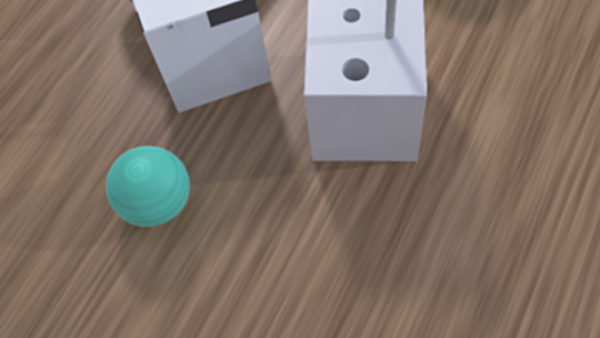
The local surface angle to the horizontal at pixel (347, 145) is 90 degrees.
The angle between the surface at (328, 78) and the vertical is 90 degrees.
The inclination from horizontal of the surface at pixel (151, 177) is 23 degrees.
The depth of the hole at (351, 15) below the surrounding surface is 0.8 centimeters.
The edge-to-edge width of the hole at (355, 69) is 1.4 centimeters.
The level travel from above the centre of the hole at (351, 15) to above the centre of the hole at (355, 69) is 3.3 centimeters.
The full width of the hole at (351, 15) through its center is 0.9 centimeters.
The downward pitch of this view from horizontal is 64 degrees.
